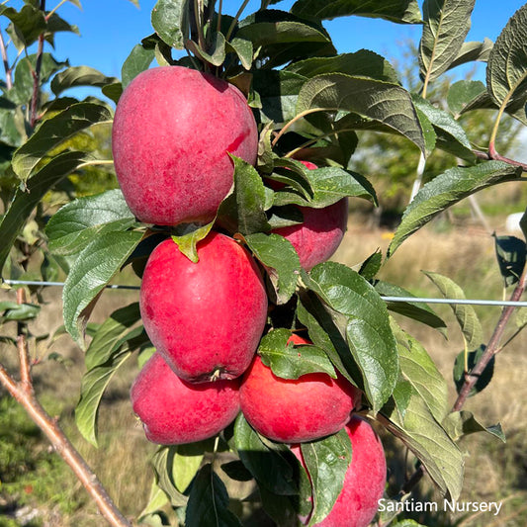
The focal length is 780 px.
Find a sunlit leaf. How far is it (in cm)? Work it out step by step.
Location: (449, 194)
Endpoints: (388, 252), (503, 162)
Apparent span = sqrt((503 - 388)^2 + (252 - 162)^2) = 146 px
Actual span: about 7.7 cm
Depth = focal length * actual span / apparent span = 780 * 7.7 / 146 = 41.1 cm
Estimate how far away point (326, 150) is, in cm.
46.5
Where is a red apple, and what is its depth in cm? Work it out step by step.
Location: (179, 143)
Endpoints: (159, 222), (199, 72)
Apparent span = sqrt((199 - 159)^2 + (222 - 72)^2) = 155 px
Actual span: about 7.7 cm
Depth = focal length * actual span / apparent span = 780 * 7.7 / 155 = 38.7 cm
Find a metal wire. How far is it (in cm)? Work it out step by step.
Location: (59, 284)
Endpoints: (4, 282), (139, 288)
Apparent span = sqrt((139 - 4)^2 + (288 - 282)^2) = 135 px
Actual span: about 9.7 cm
Depth = focal length * actual span / apparent span = 780 * 9.7 / 135 = 56.0 cm
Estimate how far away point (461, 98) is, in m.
0.499
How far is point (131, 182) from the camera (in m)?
0.395
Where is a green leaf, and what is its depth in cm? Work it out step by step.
Location: (360, 325)
Endpoints: (330, 262), (390, 395)
Apparent span = sqrt((390 - 330)^2 + (395 - 262)^2) = 146 px
Actual span: about 7.3 cm
Depth = focal length * actual span / apparent span = 780 * 7.3 / 146 = 39.0 cm
